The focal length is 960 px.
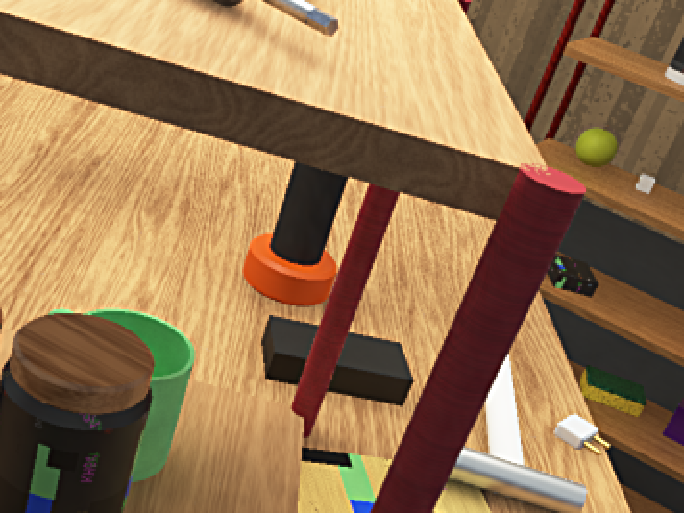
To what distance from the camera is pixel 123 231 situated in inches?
36.26

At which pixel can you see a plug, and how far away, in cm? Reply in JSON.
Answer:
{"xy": [579, 433], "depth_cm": 81.5}

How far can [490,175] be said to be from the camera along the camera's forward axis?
0.302 metres

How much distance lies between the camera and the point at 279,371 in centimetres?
76.0

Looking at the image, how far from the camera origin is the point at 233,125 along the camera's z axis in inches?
11.65

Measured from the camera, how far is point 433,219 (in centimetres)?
121.5

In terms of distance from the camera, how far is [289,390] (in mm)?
758
